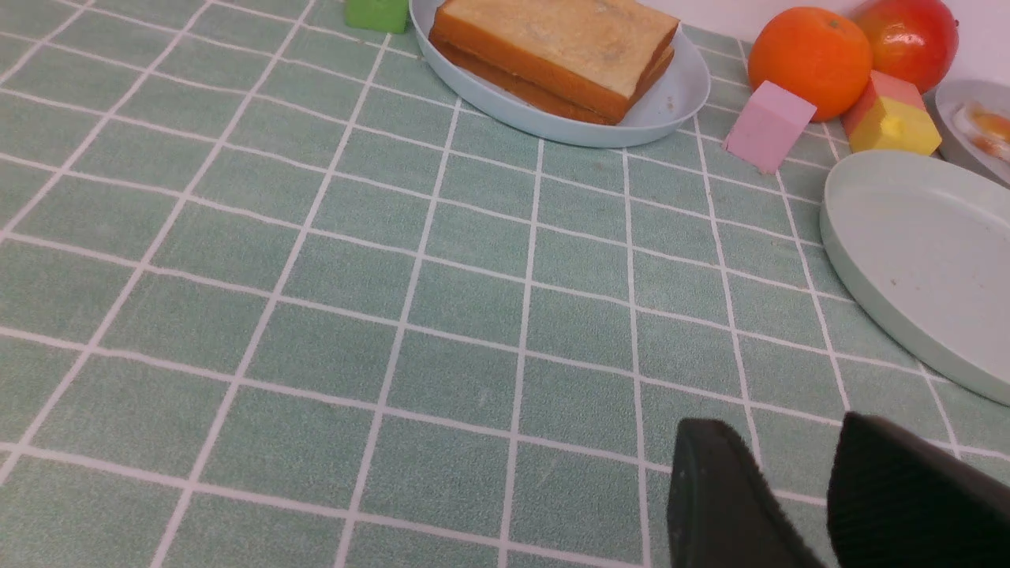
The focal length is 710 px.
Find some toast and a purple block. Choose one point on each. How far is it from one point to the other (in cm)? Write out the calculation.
Toast: at (580, 46), depth ≈ 40.6 cm
Purple block: at (776, 115), depth ≈ 41.0 cm
Difference across the image ≈ 11.9 cm
Depth difference = 41.0 - 40.6 = 0.4 cm
Total distance = √(difference across the image² + depth difference²) = √(11.9² + 0.4²) = 11.9 cm
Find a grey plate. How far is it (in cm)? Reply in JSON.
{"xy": [913, 214], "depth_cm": 42.7}
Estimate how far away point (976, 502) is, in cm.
9.2
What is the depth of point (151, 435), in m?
0.23
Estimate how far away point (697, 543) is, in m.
0.09
